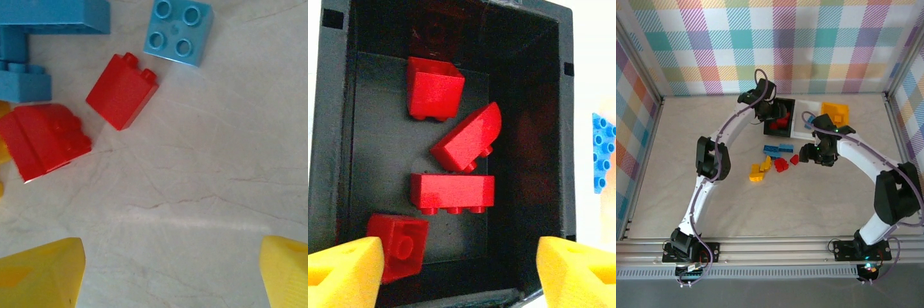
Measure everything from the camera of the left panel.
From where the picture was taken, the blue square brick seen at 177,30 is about 14 centimeters away.
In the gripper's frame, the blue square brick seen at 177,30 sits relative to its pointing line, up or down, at 7 centimeters up.
